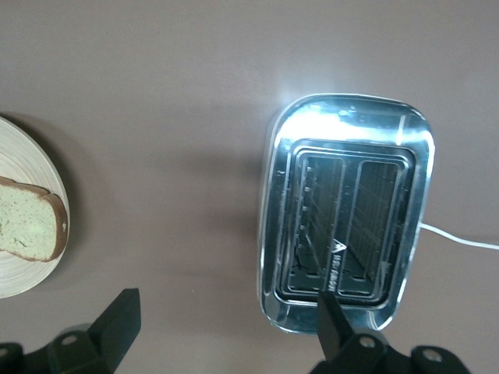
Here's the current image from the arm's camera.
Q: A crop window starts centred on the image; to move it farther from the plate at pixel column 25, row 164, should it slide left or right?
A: right
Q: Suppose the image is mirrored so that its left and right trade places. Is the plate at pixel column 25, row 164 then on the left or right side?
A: right
